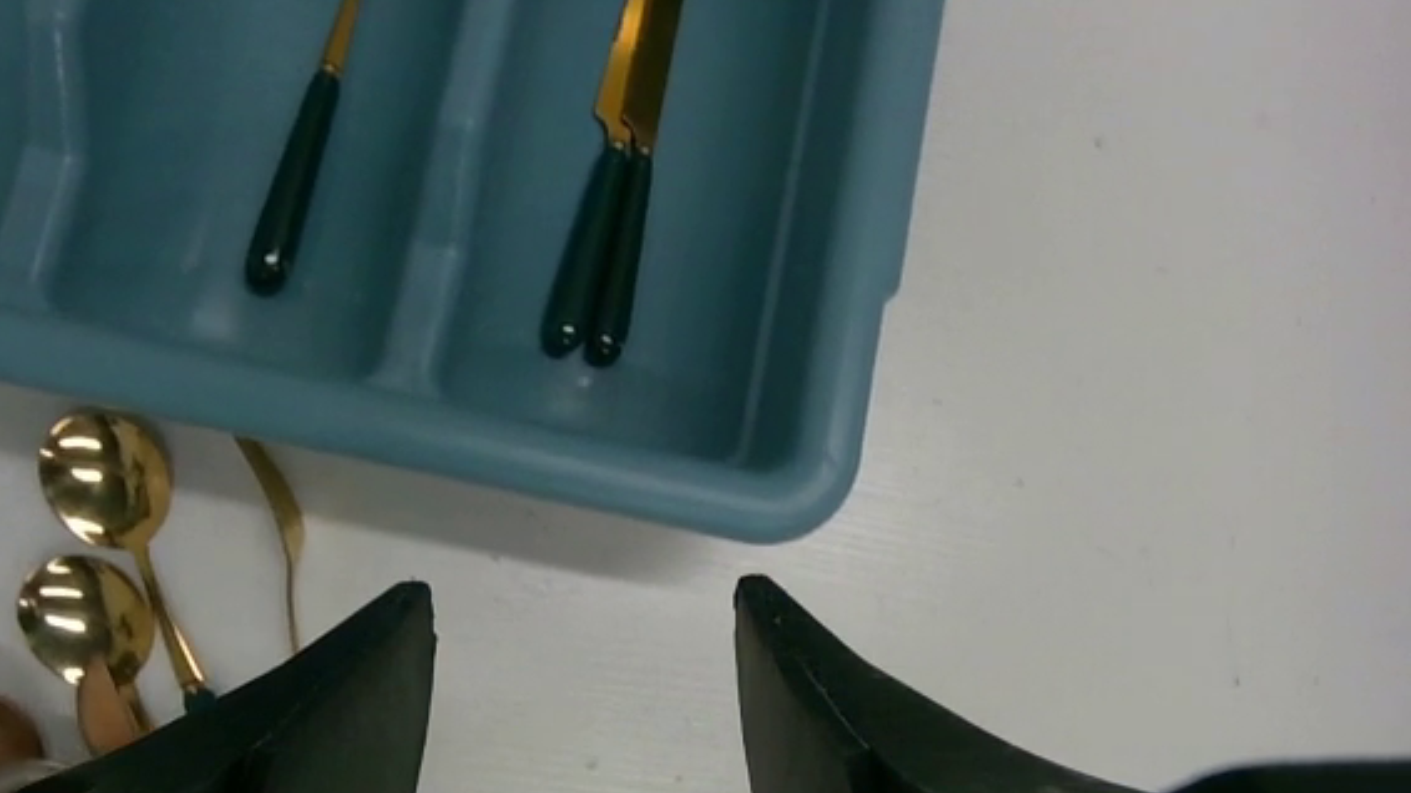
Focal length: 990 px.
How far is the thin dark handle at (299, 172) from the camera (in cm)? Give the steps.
Actual size ~ 8.5 cm
Opposite edges: (259, 293), (332, 75)
Apparent size = sqrt((332 - 259)**2 + (293 - 75)**2) = 230 px
Distance from the camera = focal length * actual size / apparent size = 990 * 8.5 / 230 = 36.6 cm
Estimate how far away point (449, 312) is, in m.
0.315
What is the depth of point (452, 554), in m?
0.358
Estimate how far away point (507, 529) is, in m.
0.362
